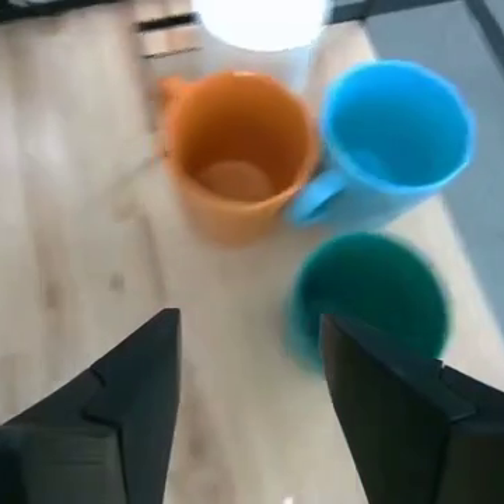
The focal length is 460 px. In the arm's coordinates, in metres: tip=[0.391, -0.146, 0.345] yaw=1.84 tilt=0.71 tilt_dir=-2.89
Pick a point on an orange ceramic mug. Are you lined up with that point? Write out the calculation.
Orange ceramic mug: pixel (238, 128)
Going straight down, the gripper lands at: (222, 395)
Gap right in the picture ≈ 0.006 m
Gap up in the picture ≈ 0.165 m
Picture right, in the arm's axes = (cos(yaw), sin(yaw)) = (cos(1.84), sin(1.84)) = (-0.266, 0.964)
Picture up, in the arm's axes = (-sin(yaw), cos(yaw)) = (-0.964, -0.266)
Move = gap right · picture right + gap up · picture up = 0.006 · (-0.266, 0.964) + 0.165 · (-0.964, -0.266) = (-0.161, -0.038) m
Target = tip + move = (0.391, -0.146) + (-0.161, -0.038) = (0.230, -0.184) m
Length of the move = √((-0.161)² + (-0.038)²) = 0.165 m
Lined up (within 0.02 m)? 0.165 ≥ 0.02, so no
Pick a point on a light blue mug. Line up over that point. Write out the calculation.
Light blue mug: pixel (396, 118)
Going straight down, the gripper lands at: (222, 395)
Gap right in the picture ≈ 0.107 m
Gap up in the picture ≈ 0.160 m
Picture right, in the arm's axes = (cos(yaw), sin(yaw)) = (cos(1.84), sin(1.84)) = (-0.266, 0.964)
Picture up, in the arm's axes = (-sin(yaw), cos(yaw)) = (-0.964, -0.266)
Move = gap right · picture right + gap up · picture up = 0.107 · (-0.266, 0.964) + 0.160 · (-0.964, -0.266) = (-0.183, 0.061) m
Target = tip + move = (0.391, -0.146) + (-0.183, 0.061) = (0.208, -0.085) m
Length of the move = √((-0.183)² + 0.061²) = 0.193 m
Lined up before moving (within 0.02 m)? 0.193 ≥ 0.02, so no
